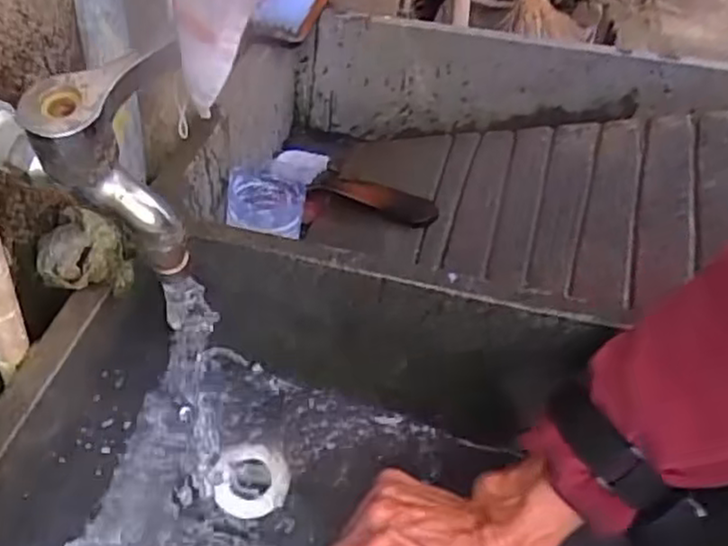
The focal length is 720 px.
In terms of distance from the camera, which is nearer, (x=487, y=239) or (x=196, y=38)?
(x=196, y=38)

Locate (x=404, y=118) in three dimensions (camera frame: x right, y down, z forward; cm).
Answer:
(4.6, -17.9, 83.1)

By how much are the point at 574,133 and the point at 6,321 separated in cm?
55.5

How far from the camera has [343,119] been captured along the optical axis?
0.853 metres

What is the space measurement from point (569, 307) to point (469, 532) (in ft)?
0.498

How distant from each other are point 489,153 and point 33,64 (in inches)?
18.84

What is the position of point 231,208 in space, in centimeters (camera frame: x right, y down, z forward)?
(-11.6, -5.6, 61.8)

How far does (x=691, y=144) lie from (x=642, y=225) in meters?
0.119

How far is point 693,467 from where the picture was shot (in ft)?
1.311

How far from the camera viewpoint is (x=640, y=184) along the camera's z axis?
0.642 meters

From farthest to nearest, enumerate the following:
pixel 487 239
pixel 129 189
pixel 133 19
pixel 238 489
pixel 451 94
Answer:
pixel 451 94, pixel 487 239, pixel 238 489, pixel 133 19, pixel 129 189

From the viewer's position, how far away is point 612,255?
1.909 feet

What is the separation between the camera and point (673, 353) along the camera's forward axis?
37.8 centimetres

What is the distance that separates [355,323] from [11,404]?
23.9cm

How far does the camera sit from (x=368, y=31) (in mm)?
765

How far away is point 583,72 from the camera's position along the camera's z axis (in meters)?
0.756

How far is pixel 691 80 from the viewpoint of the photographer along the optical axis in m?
0.728

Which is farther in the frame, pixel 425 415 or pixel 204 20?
pixel 425 415

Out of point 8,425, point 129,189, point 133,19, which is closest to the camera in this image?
point 129,189

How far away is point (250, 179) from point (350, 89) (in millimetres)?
223

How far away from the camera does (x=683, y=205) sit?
60.5cm

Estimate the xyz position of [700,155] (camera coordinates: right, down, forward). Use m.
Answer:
(0.287, -0.103, 0.646)

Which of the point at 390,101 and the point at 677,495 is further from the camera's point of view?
the point at 390,101
